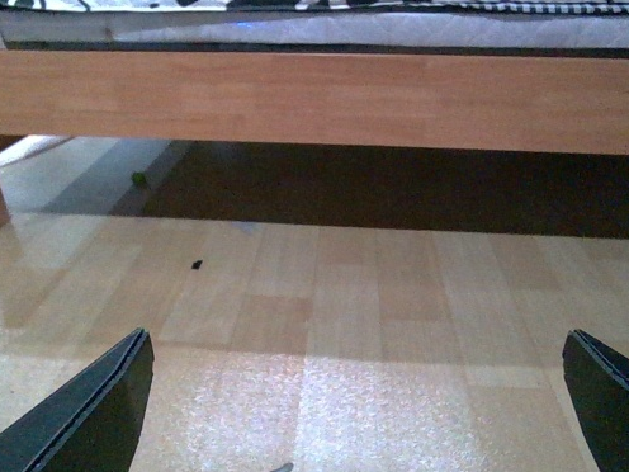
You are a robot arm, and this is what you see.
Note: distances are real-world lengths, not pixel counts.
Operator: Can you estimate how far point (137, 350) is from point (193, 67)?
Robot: 87.9 cm.
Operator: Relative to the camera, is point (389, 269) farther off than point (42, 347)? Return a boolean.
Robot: True
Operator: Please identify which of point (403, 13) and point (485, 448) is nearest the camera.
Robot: Point (485, 448).
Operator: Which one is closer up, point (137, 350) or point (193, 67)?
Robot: Point (137, 350).
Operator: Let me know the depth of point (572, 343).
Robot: 9.8 cm.
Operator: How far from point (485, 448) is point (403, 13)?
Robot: 69.2 cm.
